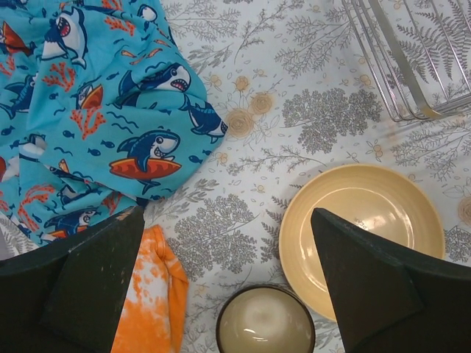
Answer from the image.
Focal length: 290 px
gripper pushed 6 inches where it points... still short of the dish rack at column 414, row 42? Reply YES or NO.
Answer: YES
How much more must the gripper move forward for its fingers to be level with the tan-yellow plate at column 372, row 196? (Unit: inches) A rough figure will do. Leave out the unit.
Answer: 6
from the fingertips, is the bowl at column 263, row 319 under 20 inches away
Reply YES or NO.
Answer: YES
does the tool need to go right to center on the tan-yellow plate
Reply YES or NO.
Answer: YES
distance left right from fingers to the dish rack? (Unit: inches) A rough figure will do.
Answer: 10 right
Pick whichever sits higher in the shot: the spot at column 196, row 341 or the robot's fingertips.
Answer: the robot's fingertips
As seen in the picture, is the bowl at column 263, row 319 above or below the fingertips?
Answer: below
